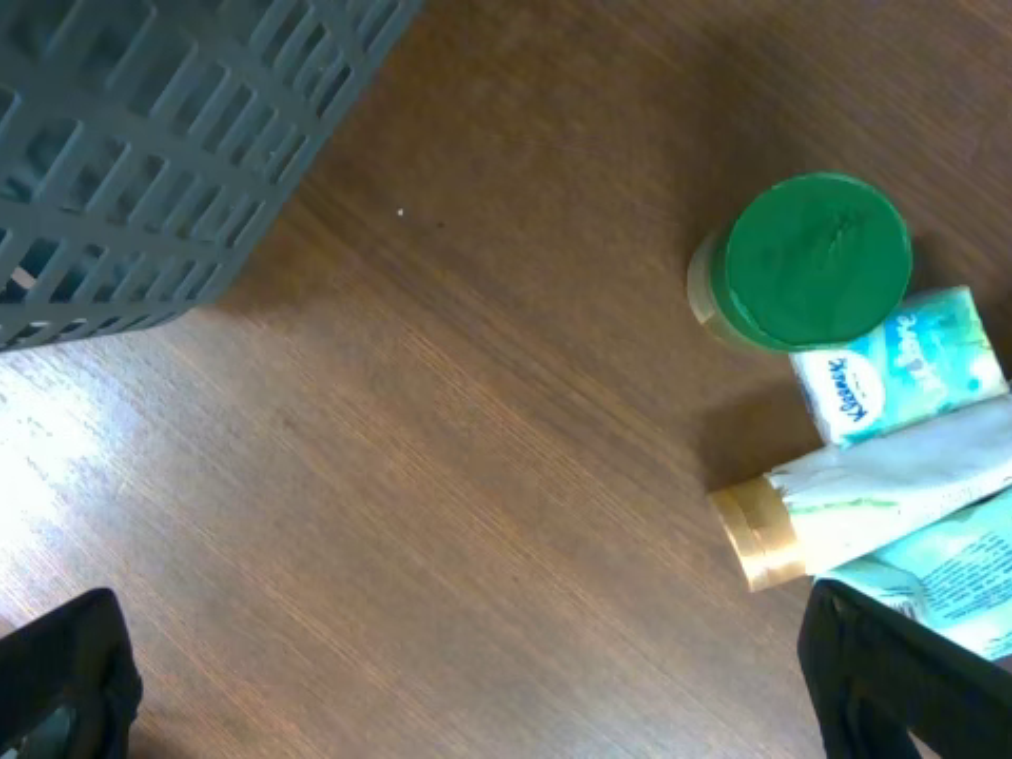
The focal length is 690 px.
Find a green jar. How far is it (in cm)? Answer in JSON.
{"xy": [798, 275], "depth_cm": 25.2}
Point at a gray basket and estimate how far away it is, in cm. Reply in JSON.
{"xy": [57, 146], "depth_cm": 18.5}
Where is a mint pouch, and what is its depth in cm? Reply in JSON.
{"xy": [916, 370], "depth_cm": 29.7}
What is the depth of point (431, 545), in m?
0.36
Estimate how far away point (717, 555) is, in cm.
34.3
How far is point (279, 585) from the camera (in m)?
0.38
